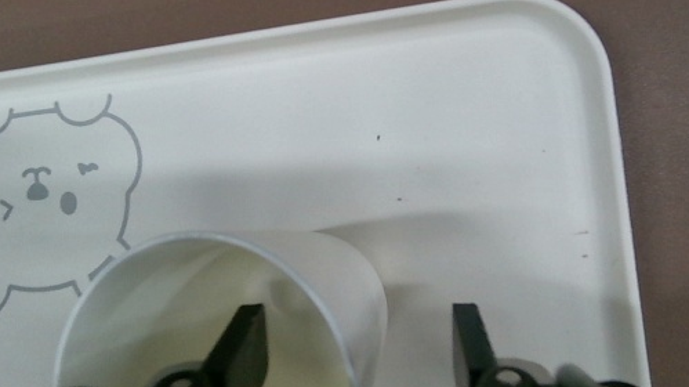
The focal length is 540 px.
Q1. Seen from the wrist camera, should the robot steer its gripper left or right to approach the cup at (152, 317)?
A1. left

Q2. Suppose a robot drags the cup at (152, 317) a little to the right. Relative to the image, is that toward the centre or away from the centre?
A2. toward the centre

